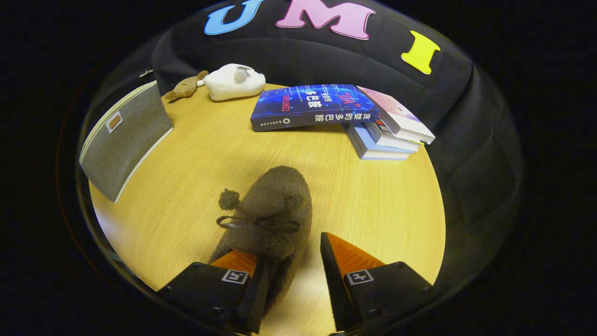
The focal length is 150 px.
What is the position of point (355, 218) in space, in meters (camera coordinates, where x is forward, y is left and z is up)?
(0.224, -0.083, -0.083)

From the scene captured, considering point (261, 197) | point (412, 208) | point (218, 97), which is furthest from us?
point (218, 97)

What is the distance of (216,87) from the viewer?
309mm

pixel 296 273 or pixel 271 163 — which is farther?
pixel 271 163

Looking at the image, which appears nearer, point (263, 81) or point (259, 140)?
point (259, 140)

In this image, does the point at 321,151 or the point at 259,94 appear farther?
the point at 259,94

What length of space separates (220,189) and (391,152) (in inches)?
13.91

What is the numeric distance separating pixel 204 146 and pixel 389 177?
0.40 m

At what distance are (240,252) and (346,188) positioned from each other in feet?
0.68

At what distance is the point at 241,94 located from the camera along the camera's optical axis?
366 mm

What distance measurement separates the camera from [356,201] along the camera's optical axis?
245 millimetres

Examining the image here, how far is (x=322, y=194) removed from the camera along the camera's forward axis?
0.24 meters

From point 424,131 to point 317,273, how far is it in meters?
0.41

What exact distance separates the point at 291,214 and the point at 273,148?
0.587 ft

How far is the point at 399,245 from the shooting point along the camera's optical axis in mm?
200

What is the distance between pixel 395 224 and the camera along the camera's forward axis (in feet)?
0.74

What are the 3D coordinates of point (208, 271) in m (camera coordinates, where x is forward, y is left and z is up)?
(0.061, 0.057, -0.068)

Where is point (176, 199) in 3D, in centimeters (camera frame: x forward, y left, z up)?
(19.0, 21.2, -4.9)

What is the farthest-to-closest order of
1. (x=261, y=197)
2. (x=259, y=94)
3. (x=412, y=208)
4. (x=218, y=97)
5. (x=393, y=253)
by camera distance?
(x=259, y=94) → (x=218, y=97) → (x=412, y=208) → (x=393, y=253) → (x=261, y=197)

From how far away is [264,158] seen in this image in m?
0.27

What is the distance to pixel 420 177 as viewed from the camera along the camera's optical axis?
0.31 meters

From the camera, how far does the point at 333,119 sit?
29.1 cm

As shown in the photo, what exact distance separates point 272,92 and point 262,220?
0.38 metres
